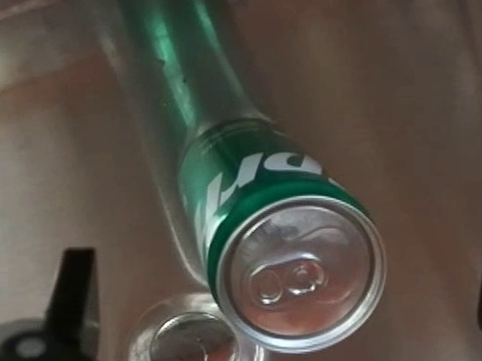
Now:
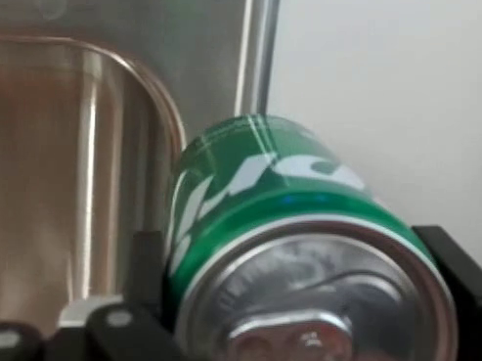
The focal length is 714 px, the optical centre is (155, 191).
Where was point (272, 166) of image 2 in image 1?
moved
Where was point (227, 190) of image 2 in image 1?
moved
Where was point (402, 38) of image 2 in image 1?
out of view
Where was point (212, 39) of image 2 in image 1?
out of view
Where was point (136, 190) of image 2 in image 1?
out of view
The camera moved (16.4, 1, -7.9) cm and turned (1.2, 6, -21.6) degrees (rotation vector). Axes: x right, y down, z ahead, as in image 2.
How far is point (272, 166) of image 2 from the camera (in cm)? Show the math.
In image 1: it moved, so can't triangulate
Depth ≈ 16.1 cm
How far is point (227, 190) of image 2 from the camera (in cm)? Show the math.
In image 1: it moved, so can't triangulate
Depth ≈ 15.9 cm
